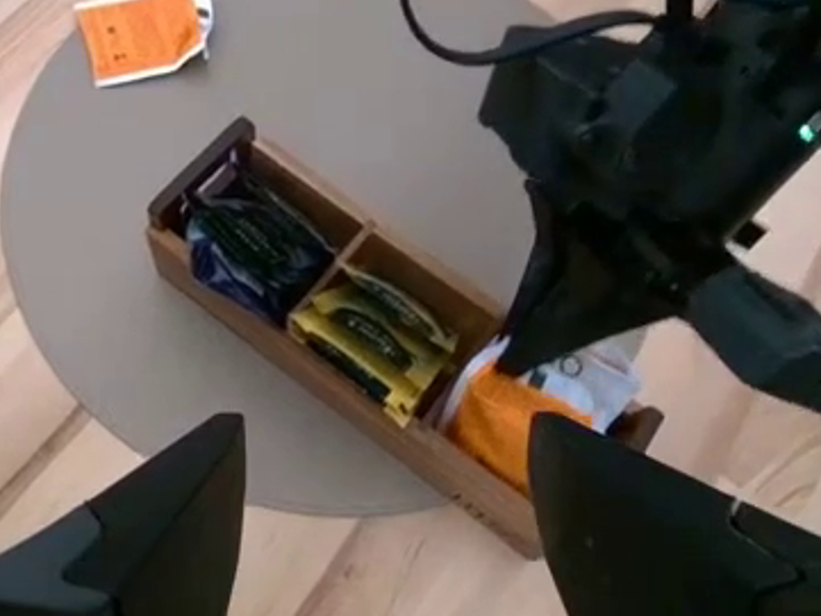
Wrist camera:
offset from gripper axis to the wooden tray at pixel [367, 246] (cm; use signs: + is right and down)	1.0, 3.4
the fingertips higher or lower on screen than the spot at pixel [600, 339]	lower
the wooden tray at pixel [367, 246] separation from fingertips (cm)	26.1
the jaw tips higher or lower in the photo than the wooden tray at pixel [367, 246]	lower
